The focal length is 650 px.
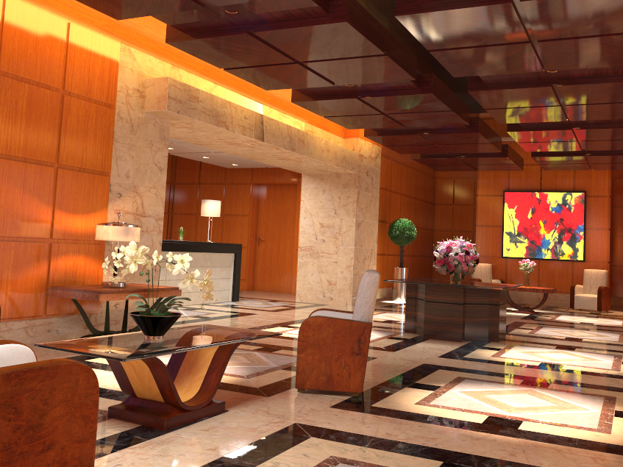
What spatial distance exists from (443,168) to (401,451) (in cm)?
1306

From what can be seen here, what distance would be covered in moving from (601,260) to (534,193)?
2275mm

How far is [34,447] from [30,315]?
177 inches

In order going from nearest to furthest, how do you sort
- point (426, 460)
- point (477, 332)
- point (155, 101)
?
point (426, 460) → point (155, 101) → point (477, 332)

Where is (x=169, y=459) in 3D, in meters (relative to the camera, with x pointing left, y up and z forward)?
(0.73, -1.16, 3.43)

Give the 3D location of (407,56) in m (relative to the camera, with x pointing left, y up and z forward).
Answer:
(-1.15, 2.13, 7.70)

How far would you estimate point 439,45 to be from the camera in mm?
6625

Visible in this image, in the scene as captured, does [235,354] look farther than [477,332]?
No

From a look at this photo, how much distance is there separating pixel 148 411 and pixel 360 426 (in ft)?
4.35

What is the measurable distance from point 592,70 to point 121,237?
5.69 m

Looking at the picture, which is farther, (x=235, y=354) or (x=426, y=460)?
(x=235, y=354)

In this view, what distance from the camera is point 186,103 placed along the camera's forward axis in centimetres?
838

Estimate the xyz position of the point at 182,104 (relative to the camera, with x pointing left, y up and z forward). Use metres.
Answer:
(1.65, 1.65, 8.32)

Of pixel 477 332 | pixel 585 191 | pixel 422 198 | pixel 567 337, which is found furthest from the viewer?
pixel 422 198

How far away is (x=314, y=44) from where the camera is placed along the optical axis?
6.83 metres

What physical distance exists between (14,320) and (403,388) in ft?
12.9

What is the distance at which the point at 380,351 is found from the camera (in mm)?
7396

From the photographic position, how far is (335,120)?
35.7 ft

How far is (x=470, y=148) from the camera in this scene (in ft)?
42.3

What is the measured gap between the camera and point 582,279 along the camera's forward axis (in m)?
15.9

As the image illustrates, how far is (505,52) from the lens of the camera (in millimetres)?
6743

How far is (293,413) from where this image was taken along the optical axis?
4.47m

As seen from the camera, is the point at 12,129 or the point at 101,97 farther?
the point at 101,97
